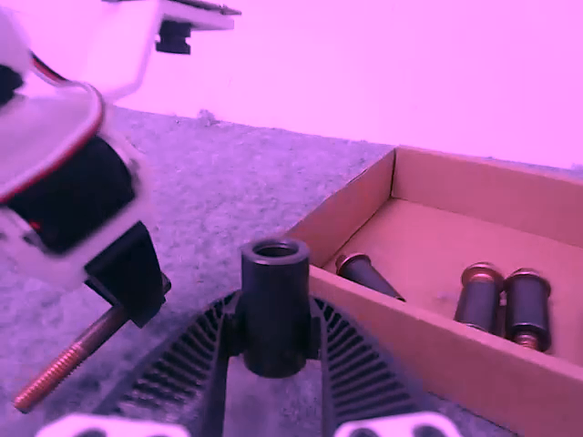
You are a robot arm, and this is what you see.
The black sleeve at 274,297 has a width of 20mm.
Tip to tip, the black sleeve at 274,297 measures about 39mm.
